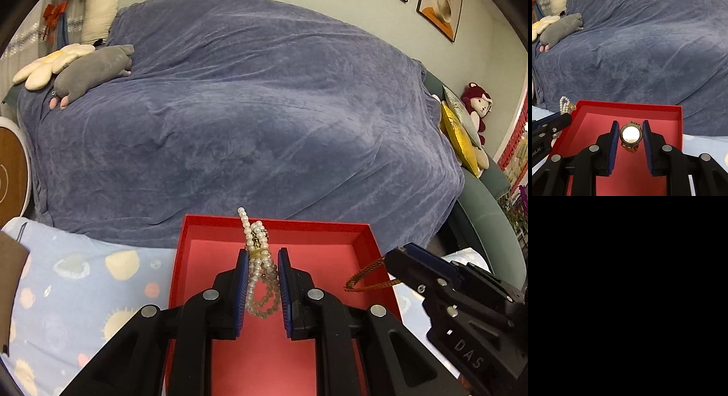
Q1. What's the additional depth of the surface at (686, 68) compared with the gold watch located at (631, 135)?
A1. By about 427 mm.

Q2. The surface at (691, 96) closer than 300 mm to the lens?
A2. no

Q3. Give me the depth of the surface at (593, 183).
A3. Approximately 54 mm.

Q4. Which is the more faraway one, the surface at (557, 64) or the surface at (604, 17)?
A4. The surface at (604, 17) is deeper.

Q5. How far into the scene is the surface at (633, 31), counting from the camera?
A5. Maybe 687 mm.

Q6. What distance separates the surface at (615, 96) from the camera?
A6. I'd estimate 776 mm.

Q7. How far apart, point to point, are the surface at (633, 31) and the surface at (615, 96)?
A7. My estimate is 409 mm.

